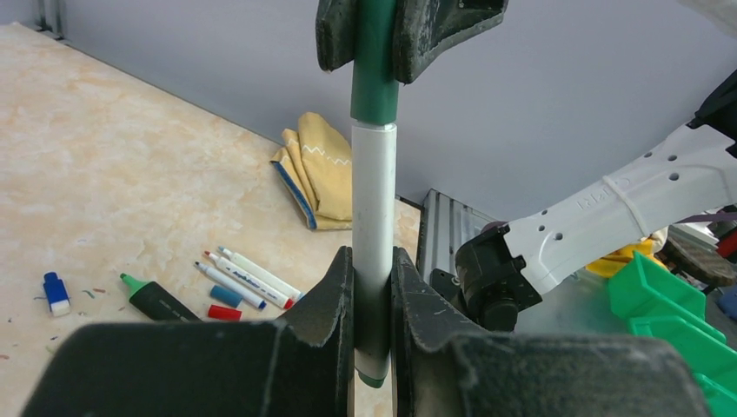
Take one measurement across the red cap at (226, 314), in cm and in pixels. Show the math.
True size ≈ 3.0 cm
Edges: (209, 310), (240, 317)
Apparent size = √((240 − 209)² + (317 − 310)²) = 32 px
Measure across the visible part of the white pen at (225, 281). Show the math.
True size ≈ 8.8 cm
Edges: (195, 261), (264, 307)
Apparent size = √((264 − 195)² + (307 − 261)²) = 83 px
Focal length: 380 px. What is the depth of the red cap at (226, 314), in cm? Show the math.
Distance from the camera = focal length × true size ÷ apparent size = 380 × 3.0 ÷ 32 = 35.6 cm
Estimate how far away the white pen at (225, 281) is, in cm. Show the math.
Distance from the camera = focal length × true size ÷ apparent size = 380 × 8.8 ÷ 83 = 40.3 cm
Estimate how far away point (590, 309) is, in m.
0.637
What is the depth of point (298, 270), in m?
0.450
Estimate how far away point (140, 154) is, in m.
0.481
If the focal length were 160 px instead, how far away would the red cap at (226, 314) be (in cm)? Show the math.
Distance from the camera = focal length × true size ÷ apparent size = 160 × 3.0 ÷ 32 = 15.0 cm
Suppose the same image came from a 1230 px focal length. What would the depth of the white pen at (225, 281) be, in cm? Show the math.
Distance from the camera = focal length × true size ÷ apparent size = 1230 × 8.8 ÷ 83 = 130.4 cm
